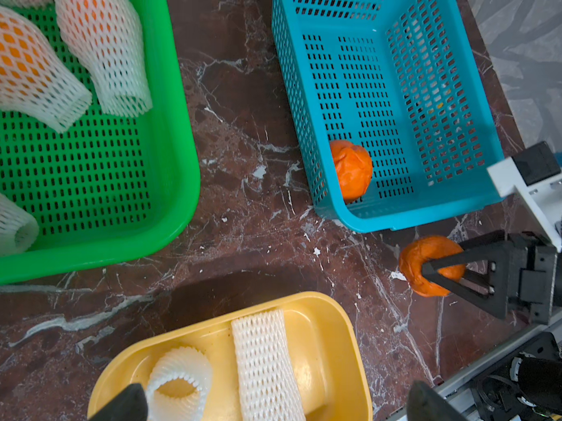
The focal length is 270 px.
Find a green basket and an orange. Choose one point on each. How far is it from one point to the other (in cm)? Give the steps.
Green basket: at (107, 181), depth ~ 29.5 cm
Orange: at (353, 165), depth ~ 31.5 cm
Gap across the image ~ 27.3 cm
Depth gap = 31.5 - 29.5 = 2.0 cm
Distance = sqrt(gap across the image**2 + depth gap**2) = sqrt(27.3**2 + 2.0**2) = 27.4 cm
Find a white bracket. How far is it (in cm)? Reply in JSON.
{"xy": [546, 197], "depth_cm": 24.7}
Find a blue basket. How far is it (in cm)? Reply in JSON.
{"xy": [383, 83], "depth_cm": 45.1}
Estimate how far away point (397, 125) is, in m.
0.443
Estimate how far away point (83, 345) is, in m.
0.268
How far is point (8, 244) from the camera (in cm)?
23.1
